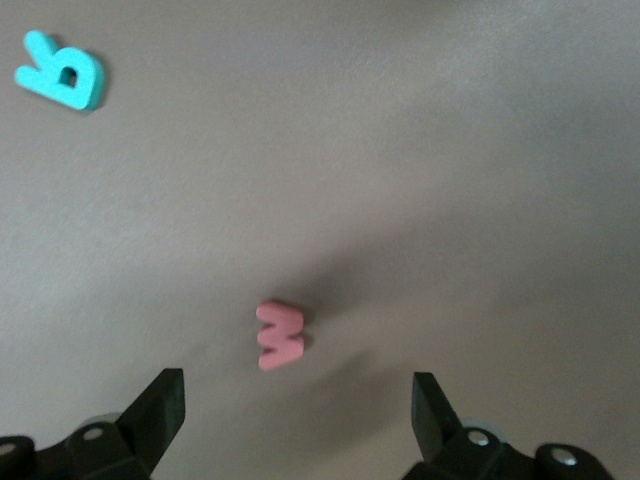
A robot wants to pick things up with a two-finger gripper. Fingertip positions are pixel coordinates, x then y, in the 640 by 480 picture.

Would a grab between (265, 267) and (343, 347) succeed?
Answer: No

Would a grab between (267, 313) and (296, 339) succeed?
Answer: No

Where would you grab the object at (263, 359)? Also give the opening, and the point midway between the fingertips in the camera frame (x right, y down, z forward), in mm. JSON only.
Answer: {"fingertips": [[238, 334], [324, 334]], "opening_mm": 46, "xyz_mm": [-22, 48, 207]}

